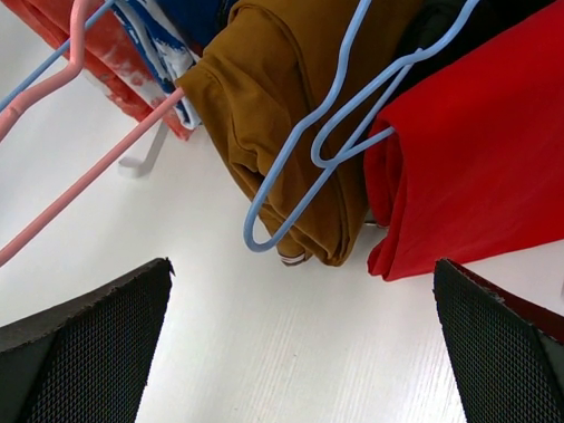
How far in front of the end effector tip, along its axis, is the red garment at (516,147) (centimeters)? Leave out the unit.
11.0

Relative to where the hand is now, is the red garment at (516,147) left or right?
right

